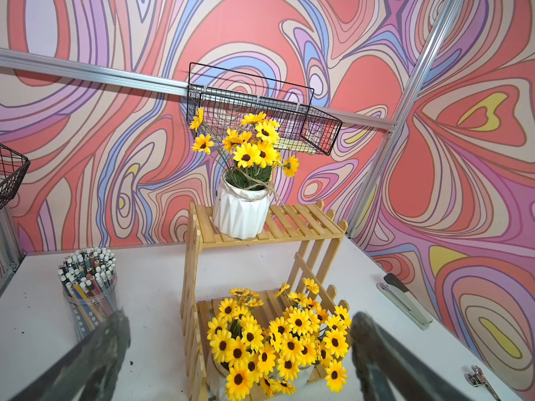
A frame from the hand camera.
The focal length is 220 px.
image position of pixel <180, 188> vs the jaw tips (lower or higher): Higher.
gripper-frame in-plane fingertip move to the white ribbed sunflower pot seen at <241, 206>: 1cm right and 8cm down.
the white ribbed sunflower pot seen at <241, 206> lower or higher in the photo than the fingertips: Higher.
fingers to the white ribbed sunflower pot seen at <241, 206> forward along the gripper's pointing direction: 23cm.
